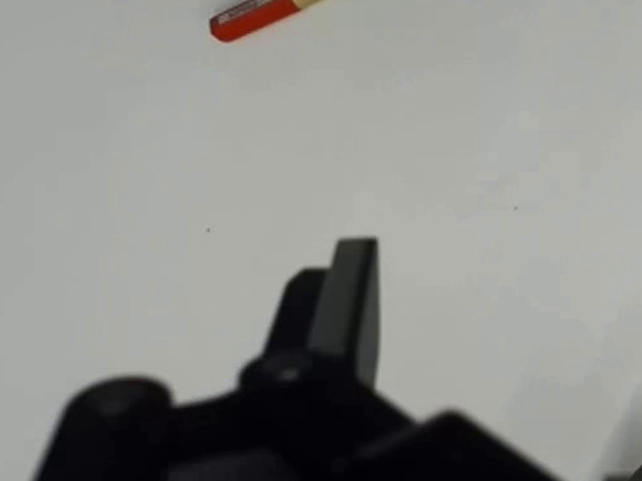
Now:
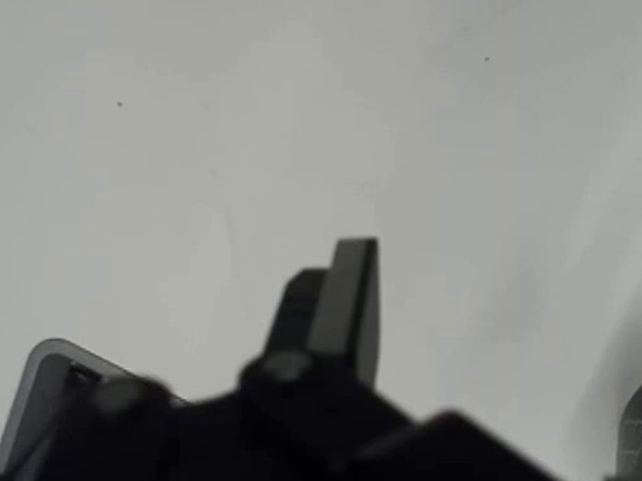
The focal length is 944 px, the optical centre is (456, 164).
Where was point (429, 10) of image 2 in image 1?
[467, 168]
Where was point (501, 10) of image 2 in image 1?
[527, 171]
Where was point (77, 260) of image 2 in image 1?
[170, 354]
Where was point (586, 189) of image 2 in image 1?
[595, 313]
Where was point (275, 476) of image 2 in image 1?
on the gripper
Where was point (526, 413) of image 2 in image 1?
out of view
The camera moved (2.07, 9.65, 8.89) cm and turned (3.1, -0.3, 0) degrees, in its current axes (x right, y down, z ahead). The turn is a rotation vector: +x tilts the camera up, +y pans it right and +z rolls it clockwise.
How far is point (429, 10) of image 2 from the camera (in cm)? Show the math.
Same point in image 1: (467, 168)
Lens distortion: small
Corrected for the turn = (467, 168) rotated by (-3.1, 0.3, 0) degrees = (472, 219)
Parallax in y = 219 − 10 = 209 px
Pixels from centre = 219 − 164 = 55 px
Depth = (focal length × move down − pixels from centre × move ahead) / parallax = (944 × 9.65 − 55 × 8.89) / 209 = (9109.6 − 488.95) / 209 = 8620.65 / 209 = 41.2 cm
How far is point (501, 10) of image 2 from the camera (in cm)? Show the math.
Same point in image 1: (527, 171)
Lens distortion: small
Corrected for the turn = (527, 171) rotated by (-3.1, 0.3, 0) degrees = (532, 222)
Parallax in y = 222 − 10 = 212 px
Pixels from centre = 222 − 164 = 58 px
Depth = (focal length × move down − pixels from centre × move ahead) / parallax = (944 × 9.65 − 58 × 8.89) / 212 = (9109.6 − 515.62) / 212 = 8593.98 / 212 = 40.5 cm
